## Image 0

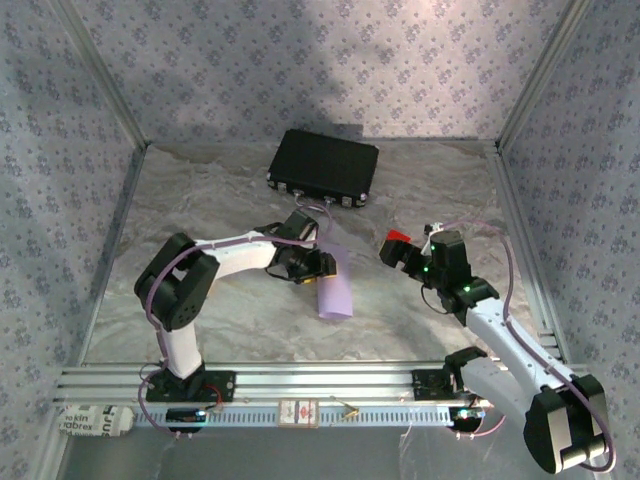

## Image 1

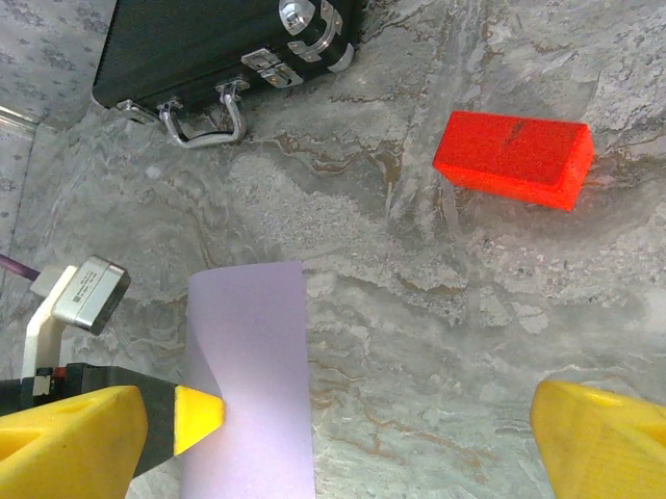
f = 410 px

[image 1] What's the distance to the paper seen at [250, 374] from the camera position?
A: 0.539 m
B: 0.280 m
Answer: B
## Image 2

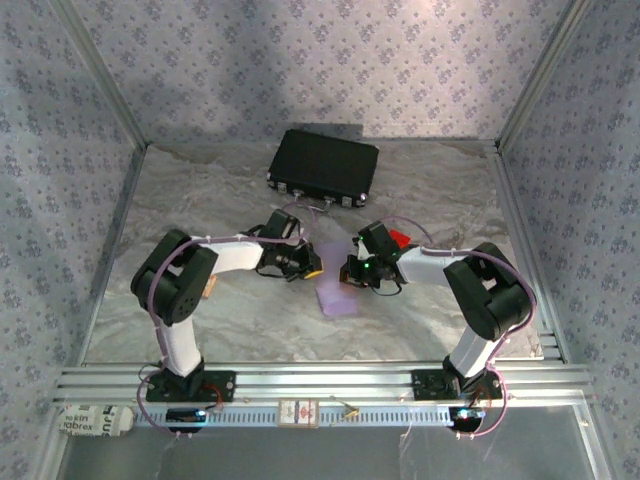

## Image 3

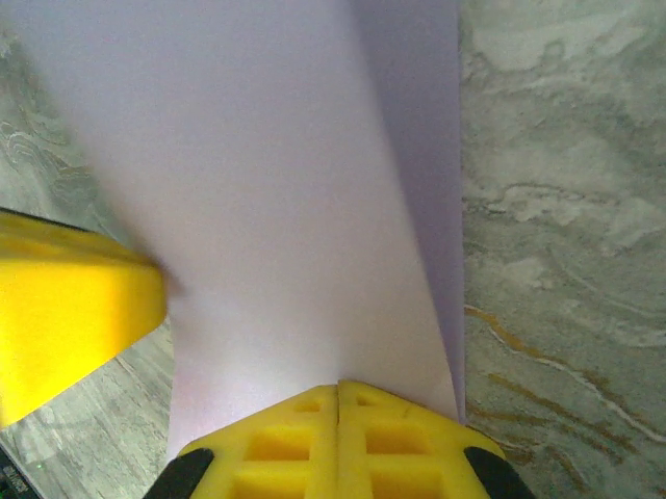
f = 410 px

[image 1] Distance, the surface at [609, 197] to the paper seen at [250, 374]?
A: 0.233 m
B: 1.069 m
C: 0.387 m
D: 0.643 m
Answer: A
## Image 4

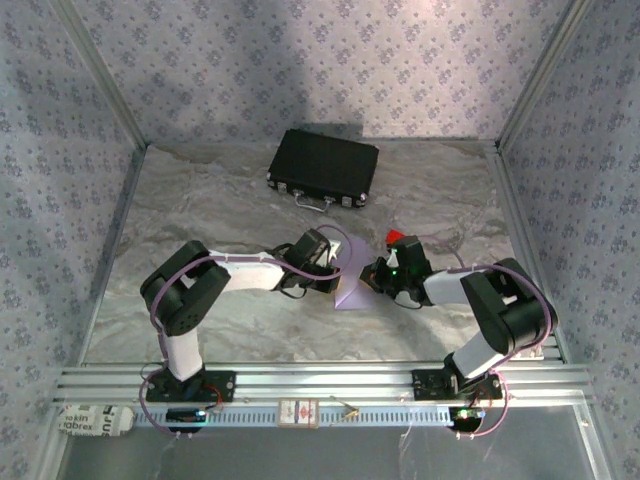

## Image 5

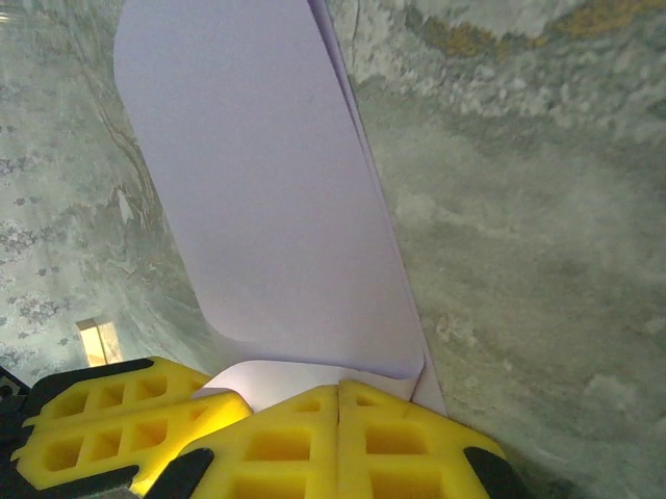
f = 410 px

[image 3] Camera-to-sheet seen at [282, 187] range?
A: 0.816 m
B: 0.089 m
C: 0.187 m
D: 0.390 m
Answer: B
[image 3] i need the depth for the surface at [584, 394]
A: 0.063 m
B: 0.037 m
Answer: A
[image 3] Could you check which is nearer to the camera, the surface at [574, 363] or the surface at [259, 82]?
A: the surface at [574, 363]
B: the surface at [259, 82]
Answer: A
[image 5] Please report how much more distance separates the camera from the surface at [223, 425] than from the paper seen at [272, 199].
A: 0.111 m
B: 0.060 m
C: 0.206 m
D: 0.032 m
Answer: D
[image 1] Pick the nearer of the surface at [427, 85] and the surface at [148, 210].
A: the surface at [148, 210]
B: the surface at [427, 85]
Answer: B
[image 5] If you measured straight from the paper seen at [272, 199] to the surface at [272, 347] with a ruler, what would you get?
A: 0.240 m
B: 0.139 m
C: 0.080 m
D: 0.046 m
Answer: D
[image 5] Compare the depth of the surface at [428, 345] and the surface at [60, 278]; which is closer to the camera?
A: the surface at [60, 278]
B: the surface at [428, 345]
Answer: B
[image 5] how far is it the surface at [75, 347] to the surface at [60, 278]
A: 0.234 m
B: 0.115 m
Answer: B
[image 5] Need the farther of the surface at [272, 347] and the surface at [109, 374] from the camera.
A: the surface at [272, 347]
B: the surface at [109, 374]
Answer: B
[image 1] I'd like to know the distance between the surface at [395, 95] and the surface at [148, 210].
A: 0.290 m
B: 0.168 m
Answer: A
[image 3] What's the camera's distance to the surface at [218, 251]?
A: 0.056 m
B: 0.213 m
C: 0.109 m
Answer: C
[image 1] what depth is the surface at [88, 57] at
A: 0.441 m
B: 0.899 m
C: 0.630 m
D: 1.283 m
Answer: C
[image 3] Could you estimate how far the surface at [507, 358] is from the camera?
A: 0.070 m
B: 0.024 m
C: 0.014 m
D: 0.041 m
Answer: A
